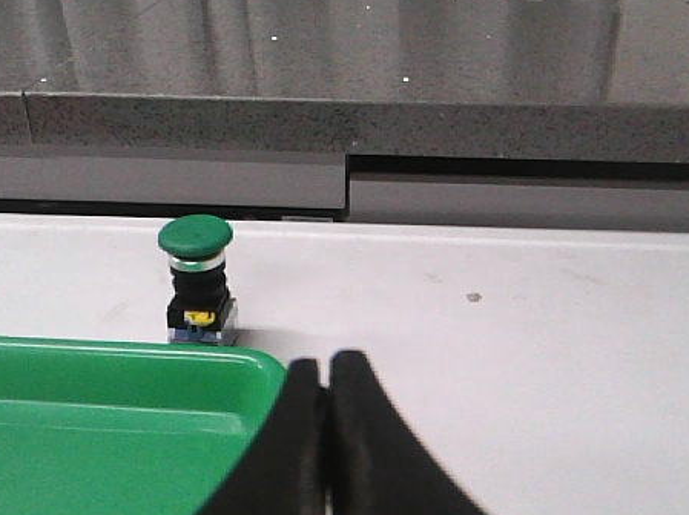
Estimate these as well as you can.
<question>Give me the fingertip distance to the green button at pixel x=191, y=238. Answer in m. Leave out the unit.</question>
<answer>0.277</answer>
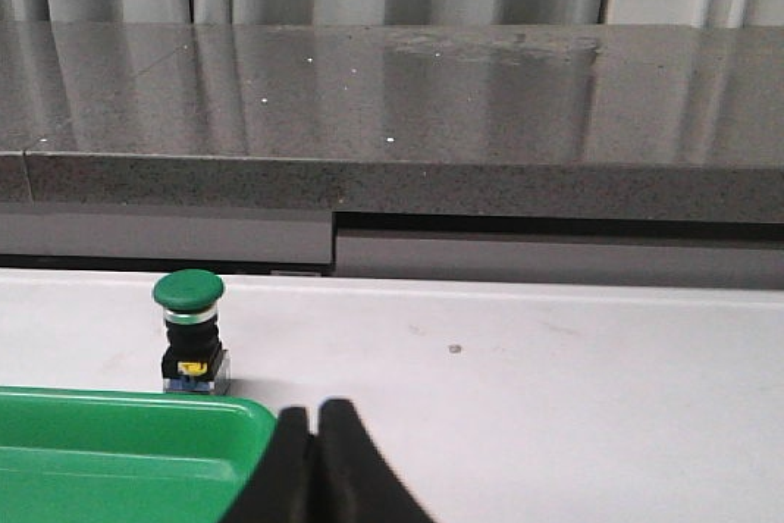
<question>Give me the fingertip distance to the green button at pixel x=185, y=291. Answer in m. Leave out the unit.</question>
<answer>0.277</answer>
